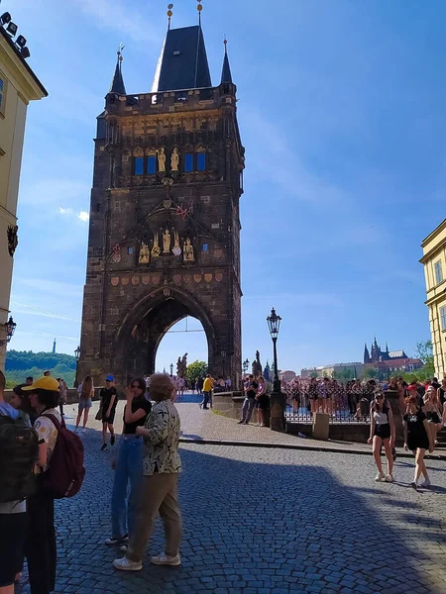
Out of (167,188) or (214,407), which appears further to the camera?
(167,188)

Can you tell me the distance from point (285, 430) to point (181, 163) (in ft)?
76.3

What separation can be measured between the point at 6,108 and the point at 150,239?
1650 cm

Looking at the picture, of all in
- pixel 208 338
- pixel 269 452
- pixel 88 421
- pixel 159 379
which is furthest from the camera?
pixel 208 338

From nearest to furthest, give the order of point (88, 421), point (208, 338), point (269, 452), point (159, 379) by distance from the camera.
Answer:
1. point (159, 379)
2. point (269, 452)
3. point (88, 421)
4. point (208, 338)

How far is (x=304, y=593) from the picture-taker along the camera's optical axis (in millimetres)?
3408

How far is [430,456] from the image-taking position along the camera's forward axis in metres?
10.8

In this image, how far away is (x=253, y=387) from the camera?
15695 millimetres

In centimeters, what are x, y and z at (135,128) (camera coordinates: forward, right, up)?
(3350, -631, 1216)

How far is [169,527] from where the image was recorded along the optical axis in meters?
3.85

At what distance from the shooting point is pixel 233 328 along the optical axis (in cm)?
3005

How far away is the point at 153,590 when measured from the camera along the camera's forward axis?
3.42m

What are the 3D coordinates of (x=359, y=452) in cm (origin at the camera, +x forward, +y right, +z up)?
(1091, 319, -366)

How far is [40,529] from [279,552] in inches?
87.8

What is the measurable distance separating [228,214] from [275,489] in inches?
1023

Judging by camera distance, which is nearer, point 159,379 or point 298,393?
point 159,379

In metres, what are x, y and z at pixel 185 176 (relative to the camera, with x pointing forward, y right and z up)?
(32.41, -2.59, 8.39)

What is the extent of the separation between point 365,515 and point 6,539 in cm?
435

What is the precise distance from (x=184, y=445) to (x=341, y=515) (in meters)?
6.55

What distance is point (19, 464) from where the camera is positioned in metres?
2.47

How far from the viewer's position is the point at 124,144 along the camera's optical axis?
33.3 m

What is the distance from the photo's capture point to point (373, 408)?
8.07 metres

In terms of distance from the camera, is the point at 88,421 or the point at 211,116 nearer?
the point at 88,421
